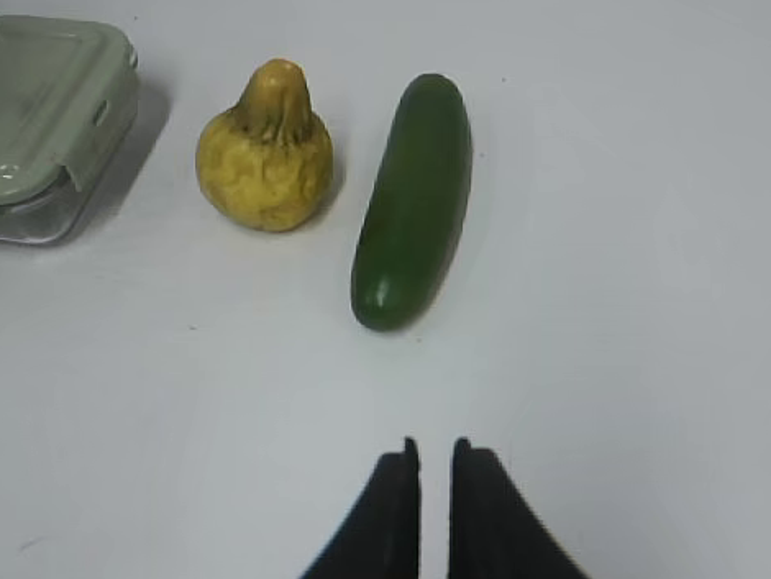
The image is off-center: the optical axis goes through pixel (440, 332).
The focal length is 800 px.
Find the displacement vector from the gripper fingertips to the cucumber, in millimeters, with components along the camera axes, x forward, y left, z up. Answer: (280, 13, 81)
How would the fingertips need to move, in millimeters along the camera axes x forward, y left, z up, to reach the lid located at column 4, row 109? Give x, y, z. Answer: (297, 223, 141)
